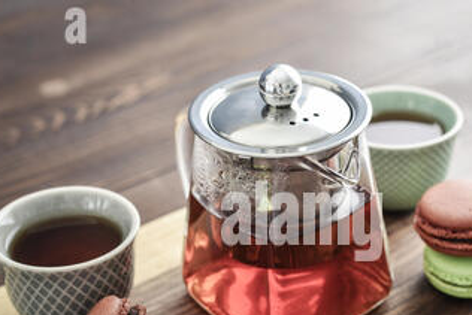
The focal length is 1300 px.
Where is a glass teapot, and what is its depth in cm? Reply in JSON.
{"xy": [283, 208], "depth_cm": 55.2}
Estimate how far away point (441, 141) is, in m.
0.635
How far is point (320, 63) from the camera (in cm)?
82.6
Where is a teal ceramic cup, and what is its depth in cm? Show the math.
Pixel: (413, 157)
Edges: (402, 209), (421, 88)
Size in the image = √((421 − 402)² + (209 − 88)²) = 122 px
Real size ≈ 6.1 cm
Distance from the camera = focal length × real size / size in the image = 1300 × 6.1 / 122 = 65.0 cm
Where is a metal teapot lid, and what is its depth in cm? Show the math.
Pixel: (280, 112)
Edges: (188, 117), (371, 109)
Size in the image = √((371 − 188)² + (117 − 109)²) = 183 px
Real size ≈ 7.7 cm
Distance from the camera = focal length × real size / size in the image = 1300 × 7.7 / 183 = 54.7 cm
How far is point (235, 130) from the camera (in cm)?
54.0
